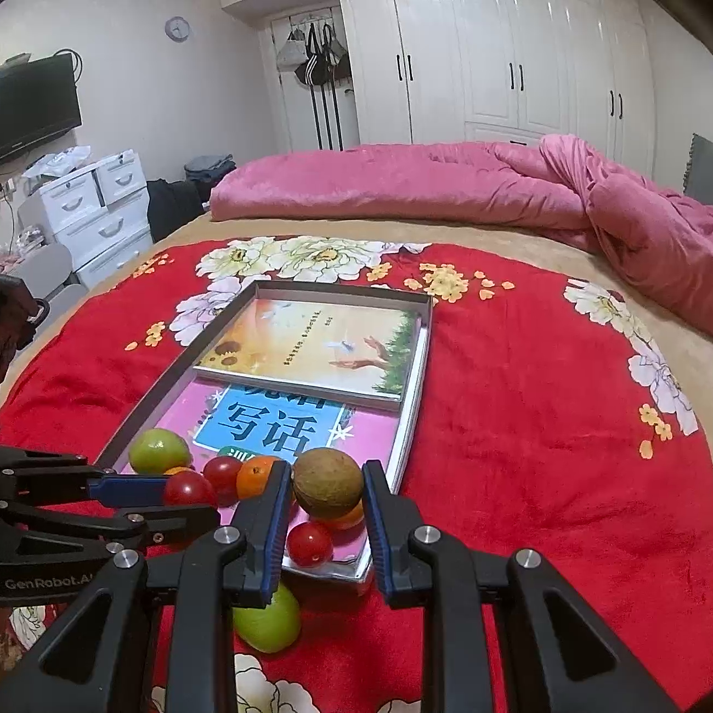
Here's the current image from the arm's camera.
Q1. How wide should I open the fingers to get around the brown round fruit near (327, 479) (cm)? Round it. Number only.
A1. 2

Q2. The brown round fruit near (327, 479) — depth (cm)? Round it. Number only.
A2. 11

